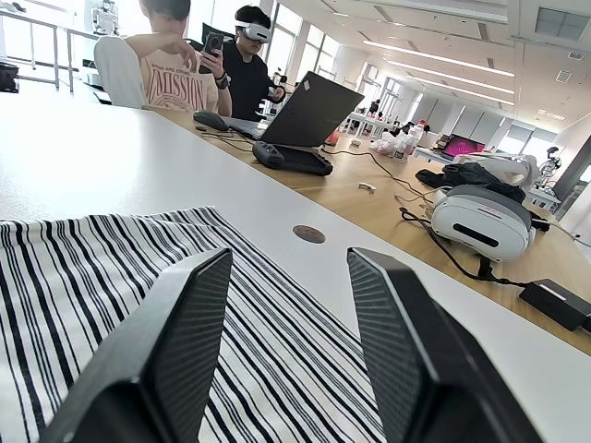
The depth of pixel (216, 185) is 47.7 cm.
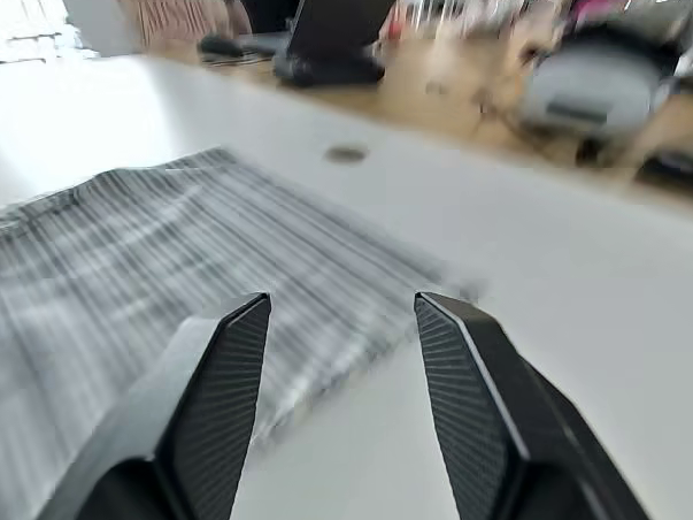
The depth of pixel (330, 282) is 23.7 cm.
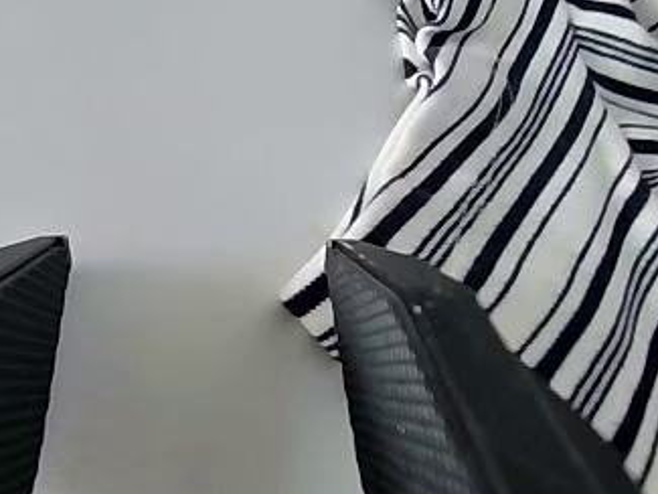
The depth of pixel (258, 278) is 11.4 cm.
